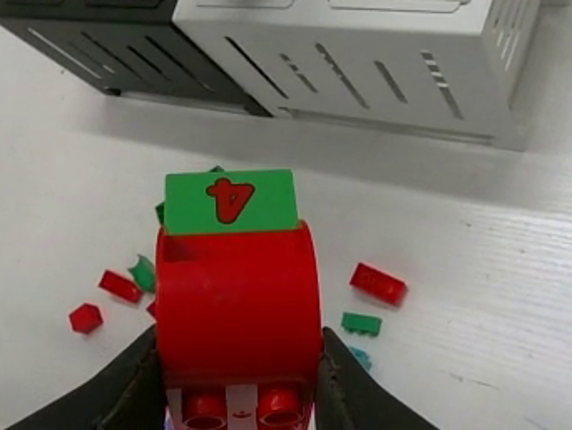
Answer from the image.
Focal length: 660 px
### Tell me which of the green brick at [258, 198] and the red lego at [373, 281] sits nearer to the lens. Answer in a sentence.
The green brick is the nearer one.

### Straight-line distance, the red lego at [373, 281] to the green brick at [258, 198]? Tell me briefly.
Somewhere around 270 millimetres.

